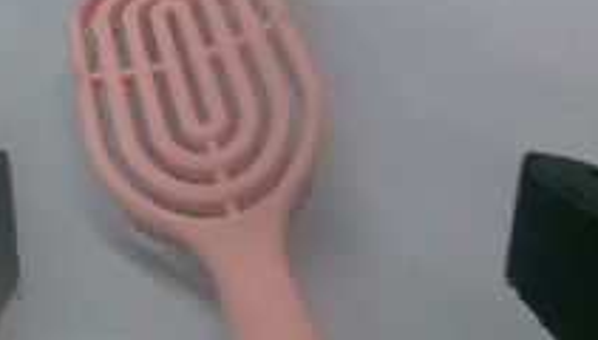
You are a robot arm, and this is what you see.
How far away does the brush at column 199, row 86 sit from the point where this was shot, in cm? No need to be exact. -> Somewhere near 19 centimetres.
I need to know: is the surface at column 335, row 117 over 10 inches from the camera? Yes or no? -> no
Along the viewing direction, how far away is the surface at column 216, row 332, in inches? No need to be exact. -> 7 inches.
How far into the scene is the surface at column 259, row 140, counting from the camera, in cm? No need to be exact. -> I'd say 18 centimetres.
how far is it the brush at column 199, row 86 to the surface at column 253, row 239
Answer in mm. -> Around 53 millimetres.
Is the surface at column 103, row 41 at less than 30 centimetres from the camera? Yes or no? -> yes
